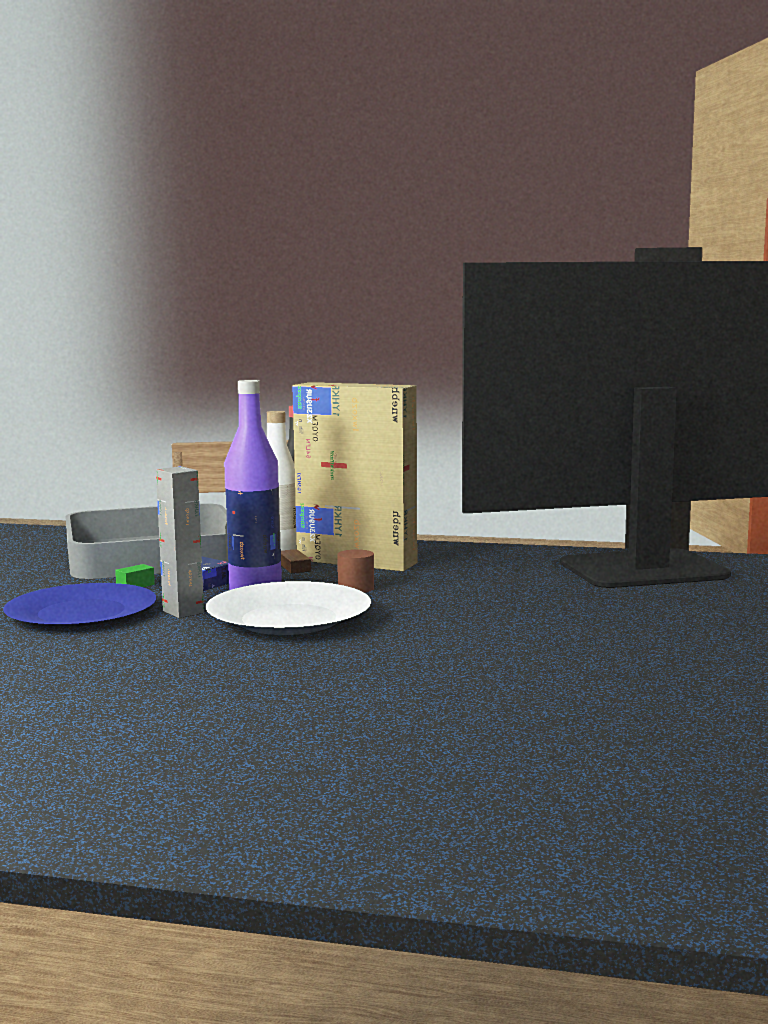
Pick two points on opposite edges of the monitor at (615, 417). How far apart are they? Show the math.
Real size ~ 46.7 cm
Opposite edges: (615, 262), (615, 587)
Size in the image = 587 - 262 = 325 px
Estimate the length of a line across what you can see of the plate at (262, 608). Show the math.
Real size ~ 20.9 cm
Opposite edges: (206, 608), (366, 608)
Size in the image = 366 - 206 = 160 px
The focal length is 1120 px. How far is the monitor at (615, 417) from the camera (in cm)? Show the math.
Distance = focal length * real size / size in the image = 1120 * 46.7 / 325 = 160.9 cm
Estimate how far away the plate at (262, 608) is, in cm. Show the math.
Distance = focal length * real size / size in the image = 1120 * 20.9 / 160 = 146.3 cm
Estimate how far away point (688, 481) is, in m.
1.694
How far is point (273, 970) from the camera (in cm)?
229.7
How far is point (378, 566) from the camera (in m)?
1.732
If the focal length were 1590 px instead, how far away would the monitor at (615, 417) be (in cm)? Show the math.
Distance = focal length * real size / size in the image = 1590 * 46.7 / 325 = 228.5 cm
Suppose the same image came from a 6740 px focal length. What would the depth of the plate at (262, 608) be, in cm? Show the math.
Distance = focal length * real size / size in the image = 6740 * 20.9 / 160 = 880.4 cm
